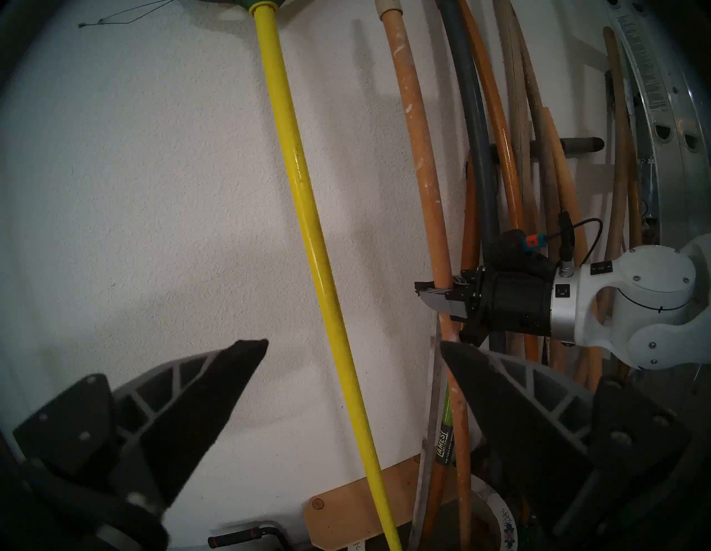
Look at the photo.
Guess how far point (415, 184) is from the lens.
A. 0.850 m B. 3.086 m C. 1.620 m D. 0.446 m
D
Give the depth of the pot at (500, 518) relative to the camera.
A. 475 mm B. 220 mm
A
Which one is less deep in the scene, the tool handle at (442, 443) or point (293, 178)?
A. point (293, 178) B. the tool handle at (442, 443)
A
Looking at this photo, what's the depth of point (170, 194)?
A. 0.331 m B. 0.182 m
A
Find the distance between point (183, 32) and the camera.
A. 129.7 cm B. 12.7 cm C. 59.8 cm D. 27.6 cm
D
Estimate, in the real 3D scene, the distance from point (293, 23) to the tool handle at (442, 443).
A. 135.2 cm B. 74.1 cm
B
